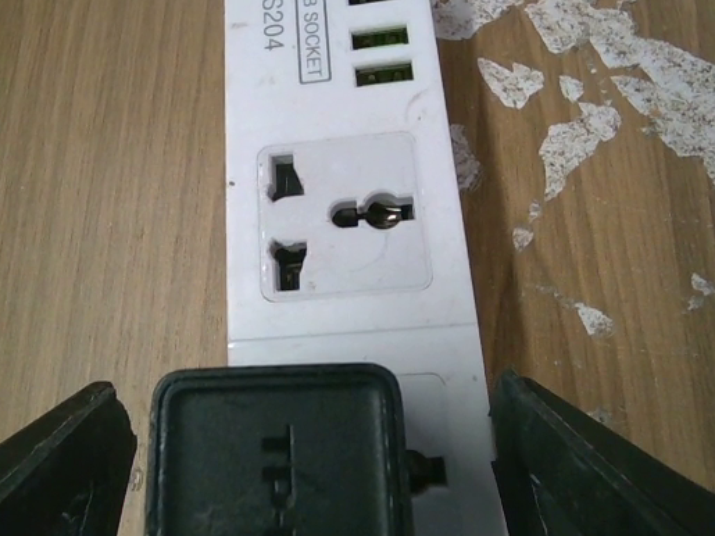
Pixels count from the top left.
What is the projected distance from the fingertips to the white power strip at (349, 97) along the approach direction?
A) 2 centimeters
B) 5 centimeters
B)
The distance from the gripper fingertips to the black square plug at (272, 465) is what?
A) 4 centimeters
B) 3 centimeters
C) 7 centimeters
A)
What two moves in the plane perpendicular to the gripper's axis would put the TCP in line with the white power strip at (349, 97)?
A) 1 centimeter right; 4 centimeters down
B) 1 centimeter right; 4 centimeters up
B)
